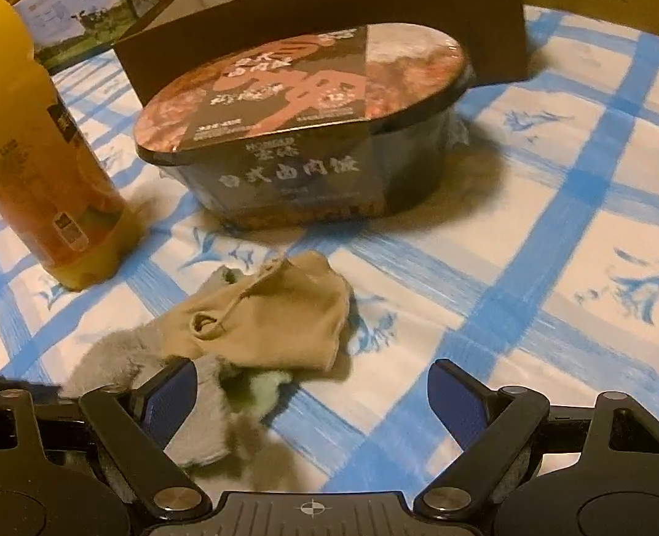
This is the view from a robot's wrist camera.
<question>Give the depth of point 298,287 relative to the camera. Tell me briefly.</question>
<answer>Roughly 22.4 centimeters.</answer>
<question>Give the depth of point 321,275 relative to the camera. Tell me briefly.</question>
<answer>Roughly 23.1 centimeters.</answer>
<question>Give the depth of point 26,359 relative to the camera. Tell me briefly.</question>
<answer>Roughly 27.8 centimeters.</answer>
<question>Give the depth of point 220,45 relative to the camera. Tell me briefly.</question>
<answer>Roughly 33.0 centimeters.</answer>
